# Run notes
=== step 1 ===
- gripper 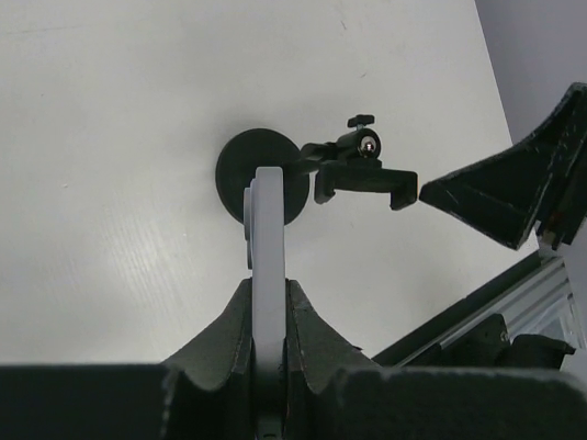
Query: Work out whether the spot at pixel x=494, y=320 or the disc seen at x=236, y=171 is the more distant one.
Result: Seen from the camera, of the spot at pixel x=494, y=320 and the disc seen at x=236, y=171 the further one is the spot at pixel x=494, y=320.
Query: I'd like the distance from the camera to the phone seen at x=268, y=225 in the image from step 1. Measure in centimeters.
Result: The phone seen at x=268, y=225 in the image from step 1 lies at roughly 11.3 cm from the camera.
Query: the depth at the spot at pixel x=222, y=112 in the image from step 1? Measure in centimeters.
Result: The spot at pixel x=222, y=112 in the image from step 1 sits 46.8 cm from the camera.
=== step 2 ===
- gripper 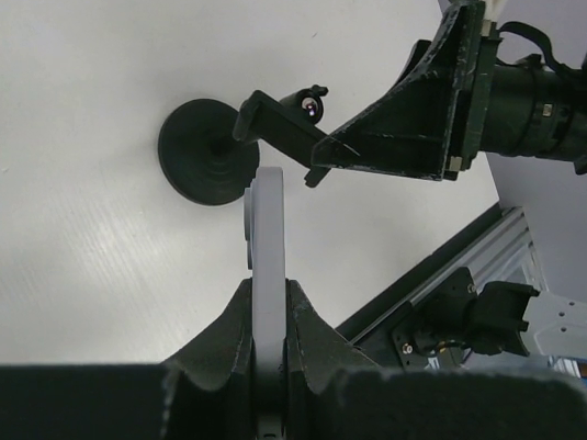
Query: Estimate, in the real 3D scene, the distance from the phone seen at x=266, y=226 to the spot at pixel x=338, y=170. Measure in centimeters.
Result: The 3D distance between the phone seen at x=266, y=226 and the spot at pixel x=338, y=170 comes to 45.8 cm.
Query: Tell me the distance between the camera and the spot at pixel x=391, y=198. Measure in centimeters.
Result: Measured from the camera, the spot at pixel x=391, y=198 is 61.3 cm away.
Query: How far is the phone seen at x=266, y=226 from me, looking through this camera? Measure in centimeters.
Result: The phone seen at x=266, y=226 appears at a camera distance of 11.3 cm.
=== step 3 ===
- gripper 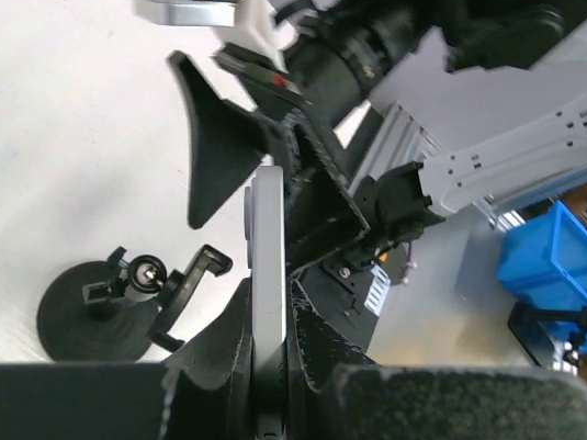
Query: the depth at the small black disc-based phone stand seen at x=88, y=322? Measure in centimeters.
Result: The estimated depth of the small black disc-based phone stand seen at x=88, y=322 from the camera is 39.8 cm.
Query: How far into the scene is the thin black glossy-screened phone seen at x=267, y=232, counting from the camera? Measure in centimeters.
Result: The z-distance from the camera to the thin black glossy-screened phone seen at x=267, y=232 is 11.2 cm.
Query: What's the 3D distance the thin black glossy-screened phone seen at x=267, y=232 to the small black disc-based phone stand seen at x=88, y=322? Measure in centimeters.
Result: The real-world distance between the thin black glossy-screened phone seen at x=267, y=232 and the small black disc-based phone stand seen at x=88, y=322 is approximately 35.6 cm.
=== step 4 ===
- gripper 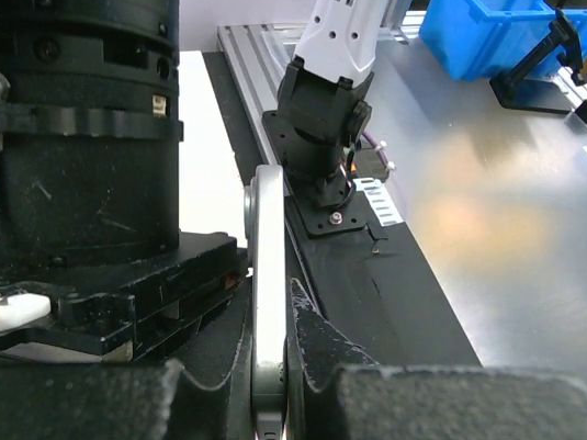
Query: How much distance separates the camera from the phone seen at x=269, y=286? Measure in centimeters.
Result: The camera is separated from the phone seen at x=269, y=286 by 10.1 cm.
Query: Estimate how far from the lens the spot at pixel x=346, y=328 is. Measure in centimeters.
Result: Along the camera's viewing axis, the spot at pixel x=346, y=328 is 40.8 cm out.
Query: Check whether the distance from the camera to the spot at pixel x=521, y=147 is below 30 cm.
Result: no
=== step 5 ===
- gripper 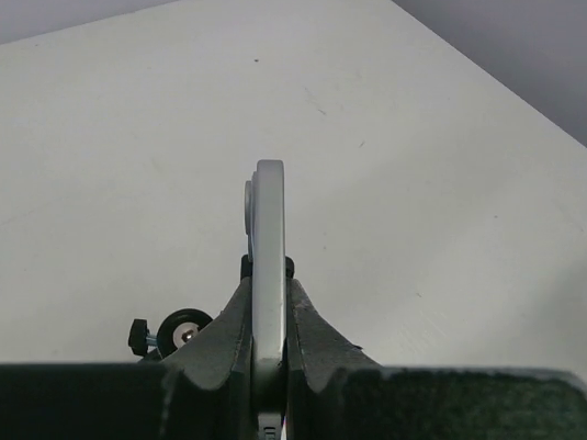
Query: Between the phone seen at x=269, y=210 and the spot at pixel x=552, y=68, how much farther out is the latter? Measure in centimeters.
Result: Relative to the camera, the spot at pixel x=552, y=68 is deeper than the phone seen at x=269, y=210 by 53.0 cm.
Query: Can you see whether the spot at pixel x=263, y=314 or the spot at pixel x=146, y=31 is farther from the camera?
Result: Checking the spot at pixel x=263, y=314 against the spot at pixel x=146, y=31, the farther from the camera turns out to be the spot at pixel x=146, y=31.
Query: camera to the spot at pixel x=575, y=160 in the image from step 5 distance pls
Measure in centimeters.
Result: The distance between the lens and the spot at pixel x=575, y=160 in the image from step 5 is 56.7 cm.
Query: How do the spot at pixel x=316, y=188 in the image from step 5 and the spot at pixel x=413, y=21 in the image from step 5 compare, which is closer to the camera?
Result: Out of the spot at pixel x=316, y=188 in the image from step 5 and the spot at pixel x=413, y=21 in the image from step 5, closest to the camera is the spot at pixel x=316, y=188 in the image from step 5.
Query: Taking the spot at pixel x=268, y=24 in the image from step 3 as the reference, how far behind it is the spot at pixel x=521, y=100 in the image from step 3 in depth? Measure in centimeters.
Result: With the spot at pixel x=268, y=24 in the image from step 3 set to zero depth, the spot at pixel x=521, y=100 in the image from step 3 sits at 51.1 cm.
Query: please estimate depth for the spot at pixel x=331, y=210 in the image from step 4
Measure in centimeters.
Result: The spot at pixel x=331, y=210 in the image from step 4 sits 48.1 cm from the camera.
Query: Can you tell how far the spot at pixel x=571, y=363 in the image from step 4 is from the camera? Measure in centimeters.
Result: The spot at pixel x=571, y=363 in the image from step 4 sits 42.9 cm from the camera.
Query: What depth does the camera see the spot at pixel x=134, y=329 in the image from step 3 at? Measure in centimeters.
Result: The scene depth at the spot at pixel x=134, y=329 in the image from step 3 is 41.8 cm.
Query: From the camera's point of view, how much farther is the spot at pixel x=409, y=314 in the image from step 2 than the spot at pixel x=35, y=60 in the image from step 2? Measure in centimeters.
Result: The depth of the spot at pixel x=409, y=314 in the image from step 2 exceeds that of the spot at pixel x=35, y=60 in the image from step 2 by 23.6 cm.
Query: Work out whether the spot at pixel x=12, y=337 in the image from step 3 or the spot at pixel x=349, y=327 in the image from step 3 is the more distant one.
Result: Of the two, the spot at pixel x=12, y=337 in the image from step 3 and the spot at pixel x=349, y=327 in the image from step 3, the farther is the spot at pixel x=349, y=327 in the image from step 3.
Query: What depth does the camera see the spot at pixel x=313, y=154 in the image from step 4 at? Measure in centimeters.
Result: The spot at pixel x=313, y=154 in the image from step 4 appears at a camera distance of 46.3 cm.
